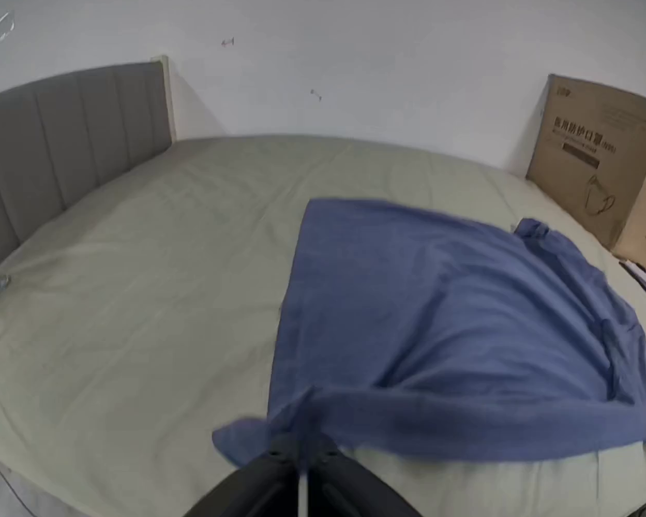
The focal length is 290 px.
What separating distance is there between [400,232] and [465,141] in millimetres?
894

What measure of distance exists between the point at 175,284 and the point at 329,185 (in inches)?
15.32

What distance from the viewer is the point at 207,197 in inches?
20.84

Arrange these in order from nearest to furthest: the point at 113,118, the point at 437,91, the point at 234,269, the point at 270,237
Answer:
the point at 234,269 < the point at 270,237 < the point at 113,118 < the point at 437,91

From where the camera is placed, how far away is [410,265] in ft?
1.15

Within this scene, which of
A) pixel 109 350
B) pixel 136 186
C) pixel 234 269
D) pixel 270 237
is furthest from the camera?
pixel 136 186

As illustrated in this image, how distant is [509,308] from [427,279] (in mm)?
103

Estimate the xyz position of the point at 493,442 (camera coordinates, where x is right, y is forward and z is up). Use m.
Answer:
(0.132, 0.167, -0.131)

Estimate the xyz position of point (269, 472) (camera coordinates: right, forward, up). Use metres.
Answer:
(-0.015, 0.069, -0.062)

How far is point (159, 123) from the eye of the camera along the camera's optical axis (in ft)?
3.06

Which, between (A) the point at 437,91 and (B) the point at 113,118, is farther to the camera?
(A) the point at 437,91

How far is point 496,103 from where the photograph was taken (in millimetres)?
955

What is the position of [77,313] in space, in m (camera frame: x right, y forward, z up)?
(-0.289, 0.261, -0.053)

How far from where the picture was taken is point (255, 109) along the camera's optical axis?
3.457ft

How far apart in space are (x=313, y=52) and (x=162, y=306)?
104.4cm

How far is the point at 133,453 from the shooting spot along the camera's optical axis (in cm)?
15.0

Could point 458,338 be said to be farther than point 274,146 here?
No

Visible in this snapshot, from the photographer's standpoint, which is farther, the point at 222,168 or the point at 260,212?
the point at 222,168

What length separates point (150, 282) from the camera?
31.6 cm

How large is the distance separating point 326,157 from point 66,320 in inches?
28.23

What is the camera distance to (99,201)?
0.56m

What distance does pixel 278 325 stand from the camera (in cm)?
27.3

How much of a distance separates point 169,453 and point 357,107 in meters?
1.16
